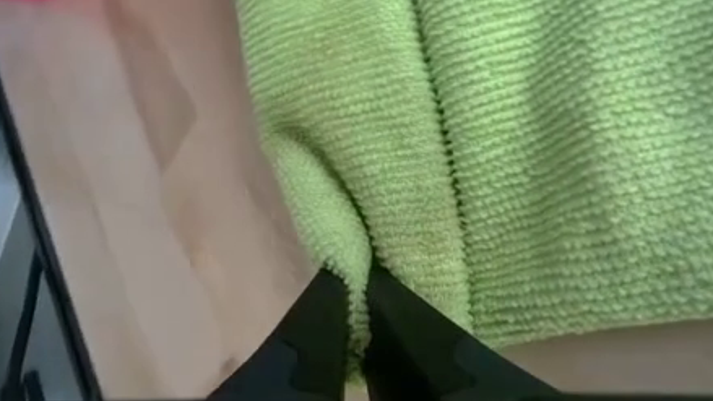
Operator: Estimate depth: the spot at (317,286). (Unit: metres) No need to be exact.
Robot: Estimated at 0.09 m.
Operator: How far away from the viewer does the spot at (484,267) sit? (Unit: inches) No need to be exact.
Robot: 4 in from the camera.
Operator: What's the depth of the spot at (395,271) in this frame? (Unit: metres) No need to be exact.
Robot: The camera is 0.10 m from the spot at (395,271).
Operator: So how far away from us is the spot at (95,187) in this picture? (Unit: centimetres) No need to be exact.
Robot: I'd say 18 cm.
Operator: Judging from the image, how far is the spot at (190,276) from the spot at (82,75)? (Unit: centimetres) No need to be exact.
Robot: I get 9 cm.
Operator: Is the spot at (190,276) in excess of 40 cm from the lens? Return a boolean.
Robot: false
